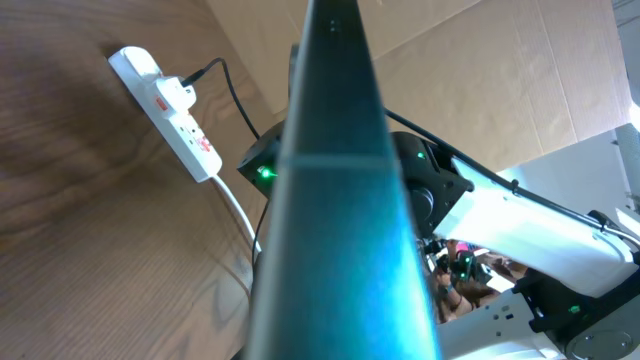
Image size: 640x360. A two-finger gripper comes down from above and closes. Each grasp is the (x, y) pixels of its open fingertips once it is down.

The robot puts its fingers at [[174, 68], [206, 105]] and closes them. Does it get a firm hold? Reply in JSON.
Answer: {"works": false, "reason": "misses"}

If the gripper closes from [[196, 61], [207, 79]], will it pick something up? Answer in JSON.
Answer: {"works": true}

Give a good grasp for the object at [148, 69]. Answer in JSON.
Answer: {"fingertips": [[178, 56], [224, 96]]}

